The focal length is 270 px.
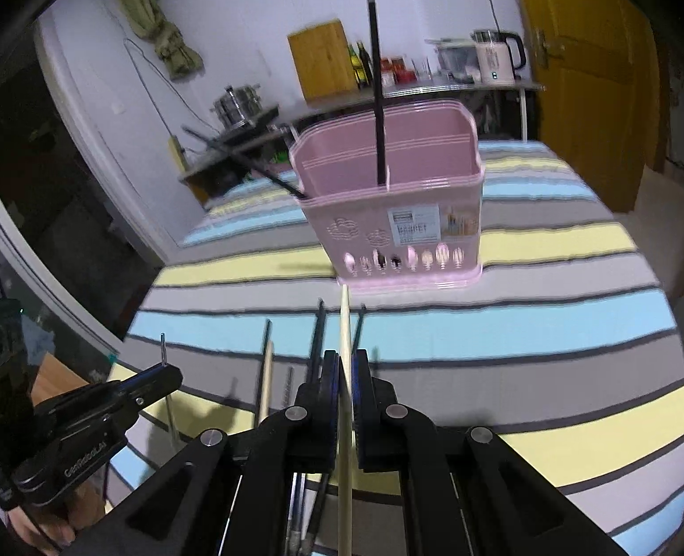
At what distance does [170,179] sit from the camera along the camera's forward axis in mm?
1222

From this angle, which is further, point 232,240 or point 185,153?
point 185,153

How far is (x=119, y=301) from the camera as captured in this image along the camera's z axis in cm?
205.8

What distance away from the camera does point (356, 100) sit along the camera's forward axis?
926mm

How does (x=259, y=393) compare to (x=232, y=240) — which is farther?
(x=232, y=240)

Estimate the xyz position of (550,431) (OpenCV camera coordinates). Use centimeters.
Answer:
(14.2, 10.2, 12.1)

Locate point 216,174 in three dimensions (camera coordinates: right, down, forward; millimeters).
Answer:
(-734, -616, 1409)

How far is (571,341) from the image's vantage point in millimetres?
153

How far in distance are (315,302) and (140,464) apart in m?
0.29

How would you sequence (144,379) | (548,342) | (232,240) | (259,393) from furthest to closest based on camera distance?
1. (232,240)
2. (259,393)
3. (548,342)
4. (144,379)

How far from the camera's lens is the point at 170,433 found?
21.2cm

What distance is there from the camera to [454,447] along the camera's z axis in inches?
2.44

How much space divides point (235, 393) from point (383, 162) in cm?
23.1

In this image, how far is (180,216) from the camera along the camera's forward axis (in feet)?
4.34

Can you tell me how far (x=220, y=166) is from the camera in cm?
137.0

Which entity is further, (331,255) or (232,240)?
(232,240)

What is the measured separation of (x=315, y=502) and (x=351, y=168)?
0.853 feet

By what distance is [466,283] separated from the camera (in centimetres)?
22.8

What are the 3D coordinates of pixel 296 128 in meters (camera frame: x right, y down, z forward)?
(-0.201, -0.669, 1.078)

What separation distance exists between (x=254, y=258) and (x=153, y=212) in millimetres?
1229

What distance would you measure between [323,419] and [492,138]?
151.4 cm

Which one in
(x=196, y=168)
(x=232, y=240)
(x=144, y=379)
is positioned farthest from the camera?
(x=196, y=168)

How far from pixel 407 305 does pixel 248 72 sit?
1696 millimetres
